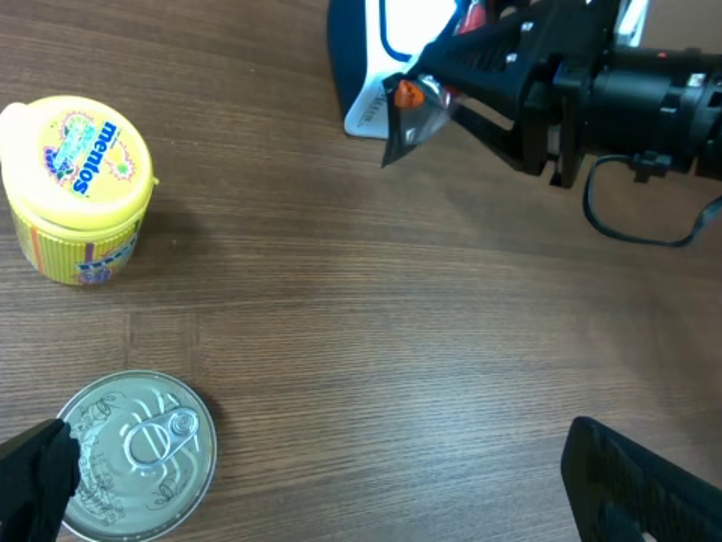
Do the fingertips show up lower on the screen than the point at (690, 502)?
No.
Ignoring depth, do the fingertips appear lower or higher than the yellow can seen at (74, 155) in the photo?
Lower.
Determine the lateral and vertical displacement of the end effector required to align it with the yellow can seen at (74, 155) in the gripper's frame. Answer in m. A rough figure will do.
0.09 meters left, 0.03 meters up.
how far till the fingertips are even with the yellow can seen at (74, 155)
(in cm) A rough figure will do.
11 centimeters.
